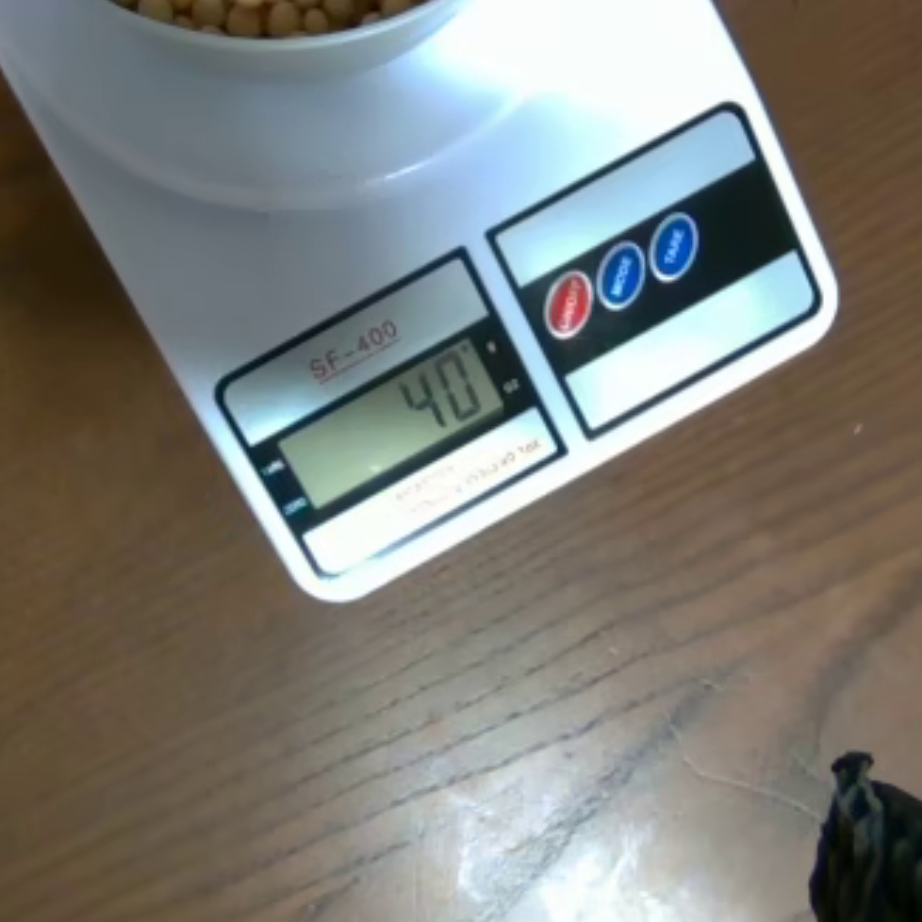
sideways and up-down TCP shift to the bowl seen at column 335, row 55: left 1.1 cm and up 7.3 cm
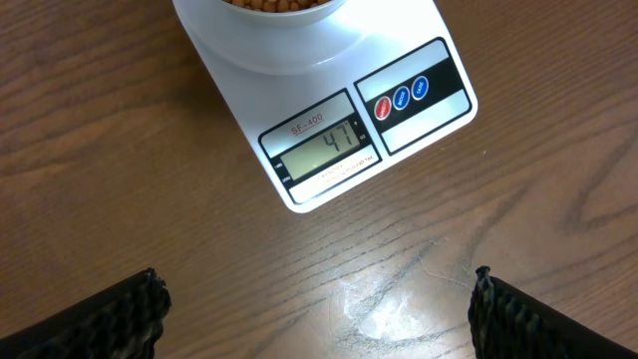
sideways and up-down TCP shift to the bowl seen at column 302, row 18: left 1.0 cm and up 7.4 cm
